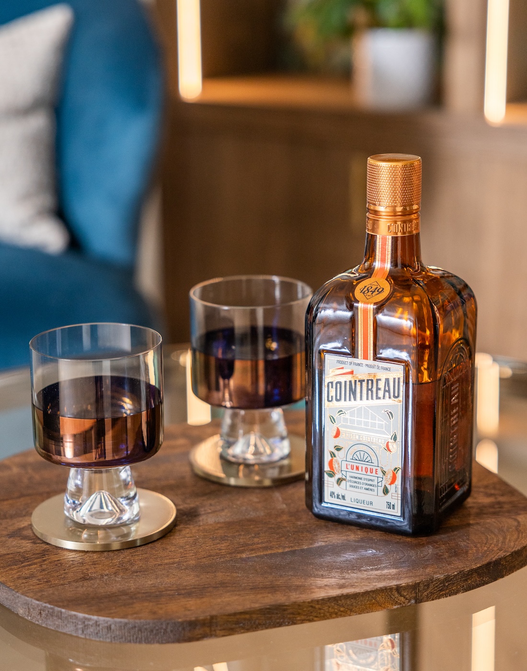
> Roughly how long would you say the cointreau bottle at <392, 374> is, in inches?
The overall length of the cointreau bottle at <392, 374> works out to 9.2 in.
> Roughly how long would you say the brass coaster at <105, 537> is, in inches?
The overall length of the brass coaster at <105, 537> works out to 3.5 in.
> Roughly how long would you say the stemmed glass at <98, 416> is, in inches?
The overall length of the stemmed glass at <98, 416> works out to 5.3 in.
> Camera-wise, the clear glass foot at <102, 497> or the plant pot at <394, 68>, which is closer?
Checking the clear glass foot at <102, 497> against the plant pot at <394, 68>, the one with less depth is the clear glass foot.
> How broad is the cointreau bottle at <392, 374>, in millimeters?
The cointreau bottle at <392, 374> measures 102 mm across.
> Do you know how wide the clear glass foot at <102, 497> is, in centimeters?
The span of the clear glass foot at <102, 497> from edge to edge is 4.7 cm.
